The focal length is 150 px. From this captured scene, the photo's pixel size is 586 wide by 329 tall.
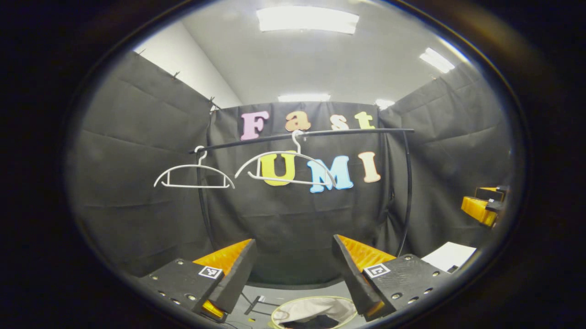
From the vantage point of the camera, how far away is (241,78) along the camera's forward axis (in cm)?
215.1

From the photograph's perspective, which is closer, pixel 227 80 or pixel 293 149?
pixel 293 149

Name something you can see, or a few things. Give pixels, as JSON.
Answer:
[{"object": "round laundry hamper", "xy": [313, 311]}, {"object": "black rail", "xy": [329, 132]}, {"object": "white sheet", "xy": [450, 255]}]

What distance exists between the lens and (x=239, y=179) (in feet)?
3.93

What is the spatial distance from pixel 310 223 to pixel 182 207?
1038 mm

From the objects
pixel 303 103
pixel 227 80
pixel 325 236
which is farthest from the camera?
pixel 227 80

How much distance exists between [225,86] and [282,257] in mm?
2985

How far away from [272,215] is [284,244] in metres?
0.30

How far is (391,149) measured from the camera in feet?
3.42

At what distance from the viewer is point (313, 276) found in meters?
0.95

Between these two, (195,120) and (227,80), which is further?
(227,80)

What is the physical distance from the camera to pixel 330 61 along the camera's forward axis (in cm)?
173.5

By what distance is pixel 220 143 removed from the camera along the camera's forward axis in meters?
1.27

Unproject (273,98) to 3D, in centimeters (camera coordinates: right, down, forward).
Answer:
(-43.3, -169.8, 289.0)

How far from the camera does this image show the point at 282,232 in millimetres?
1097

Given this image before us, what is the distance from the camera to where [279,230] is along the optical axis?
3.615ft

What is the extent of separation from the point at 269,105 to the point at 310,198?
1107mm

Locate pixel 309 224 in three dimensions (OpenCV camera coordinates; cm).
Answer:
(13.9, 53.9, 110.7)
